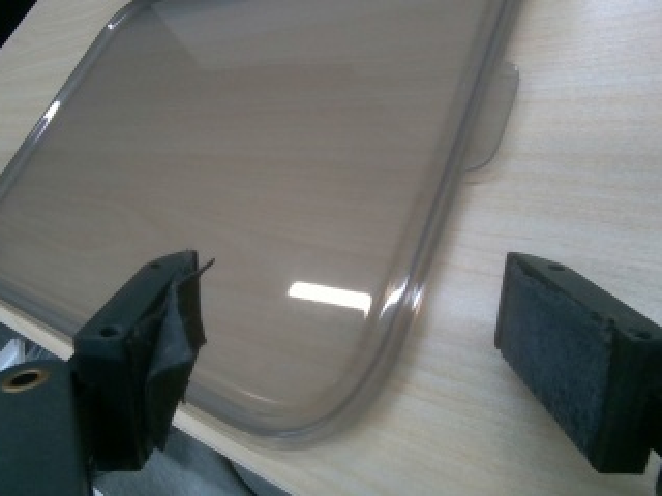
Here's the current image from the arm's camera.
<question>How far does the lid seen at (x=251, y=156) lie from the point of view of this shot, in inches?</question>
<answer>7.9 in</answer>
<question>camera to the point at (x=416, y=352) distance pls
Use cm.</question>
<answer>13.0 cm</answer>
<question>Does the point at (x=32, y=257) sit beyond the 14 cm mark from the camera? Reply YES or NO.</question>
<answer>YES</answer>
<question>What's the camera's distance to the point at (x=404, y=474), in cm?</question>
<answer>11.8 cm</answer>
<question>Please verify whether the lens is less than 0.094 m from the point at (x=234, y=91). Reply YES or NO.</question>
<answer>NO</answer>
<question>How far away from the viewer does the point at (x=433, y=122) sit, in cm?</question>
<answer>16.5 cm</answer>
